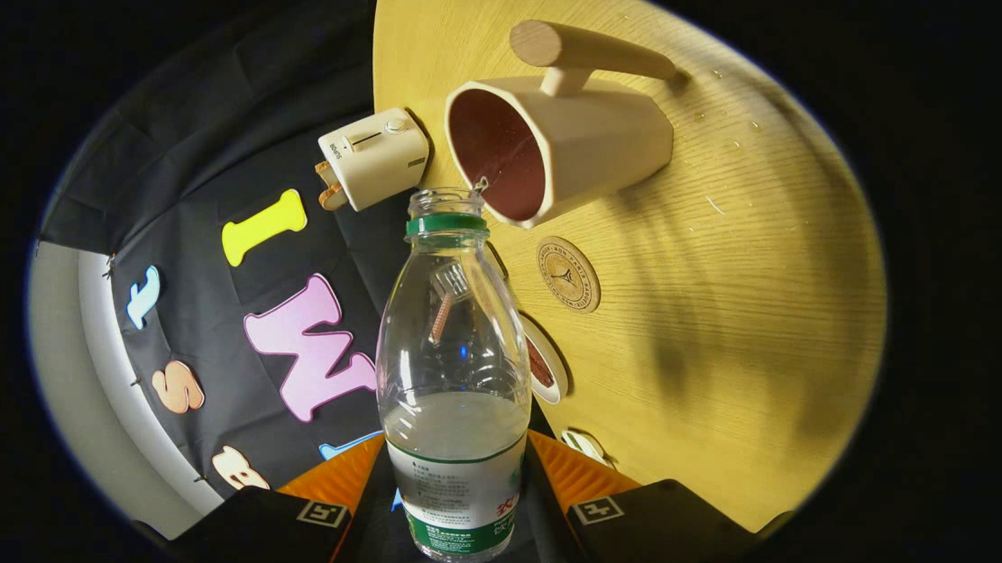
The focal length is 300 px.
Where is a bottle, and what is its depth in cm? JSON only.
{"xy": [452, 367], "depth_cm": 9.9}
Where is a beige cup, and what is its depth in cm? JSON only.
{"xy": [560, 134], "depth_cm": 8.6}
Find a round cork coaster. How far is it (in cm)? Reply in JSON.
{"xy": [565, 265], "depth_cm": 30.9}
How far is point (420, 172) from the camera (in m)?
0.468
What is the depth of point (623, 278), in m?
0.241
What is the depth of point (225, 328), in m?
0.651
